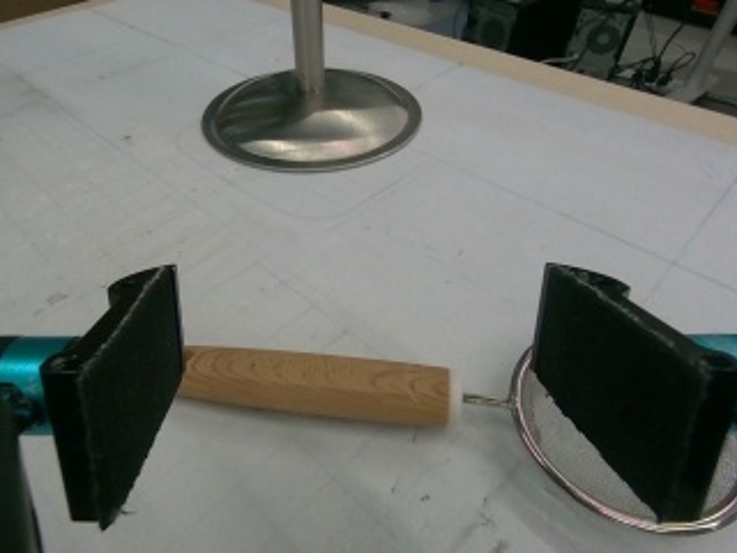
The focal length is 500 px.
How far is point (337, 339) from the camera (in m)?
0.203
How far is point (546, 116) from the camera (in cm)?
32.9
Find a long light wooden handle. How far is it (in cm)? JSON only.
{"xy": [279, 381], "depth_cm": 16.8}
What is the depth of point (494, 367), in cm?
19.0
